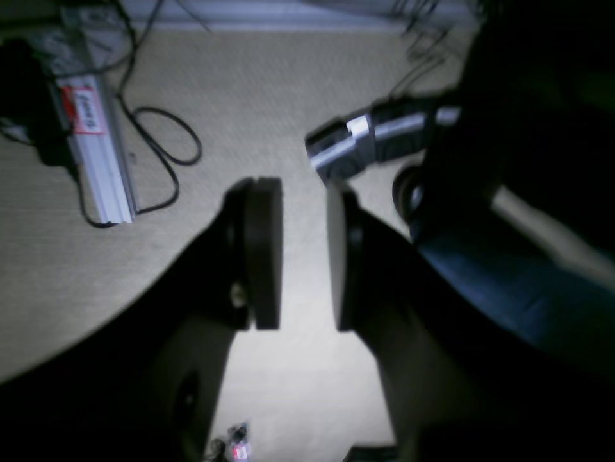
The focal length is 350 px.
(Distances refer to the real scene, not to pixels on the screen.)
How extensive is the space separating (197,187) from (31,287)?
500 mm

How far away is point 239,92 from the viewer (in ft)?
2.18

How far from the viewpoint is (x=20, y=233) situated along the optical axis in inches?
30.13

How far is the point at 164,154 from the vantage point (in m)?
0.70

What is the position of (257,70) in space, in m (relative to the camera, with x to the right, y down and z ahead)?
(-0.092, -0.297, 0.651)

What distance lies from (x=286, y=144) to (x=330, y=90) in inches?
5.44

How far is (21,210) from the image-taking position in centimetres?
73.8

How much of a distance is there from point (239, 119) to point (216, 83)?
75mm

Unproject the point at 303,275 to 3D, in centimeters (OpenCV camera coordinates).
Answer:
(-1.0, 11.8, 93.1)

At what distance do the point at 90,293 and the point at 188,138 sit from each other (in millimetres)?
494

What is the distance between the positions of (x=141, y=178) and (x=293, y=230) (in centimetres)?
35.3

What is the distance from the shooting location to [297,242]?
2.865 ft

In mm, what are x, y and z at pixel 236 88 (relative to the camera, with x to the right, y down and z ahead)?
(-134, -267, 660)

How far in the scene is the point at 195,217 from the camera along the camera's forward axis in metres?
0.79

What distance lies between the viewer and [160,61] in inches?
24.34

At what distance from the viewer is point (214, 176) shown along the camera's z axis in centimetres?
74.2

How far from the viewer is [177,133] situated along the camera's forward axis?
26.80 inches

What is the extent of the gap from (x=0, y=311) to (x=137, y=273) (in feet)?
1.18
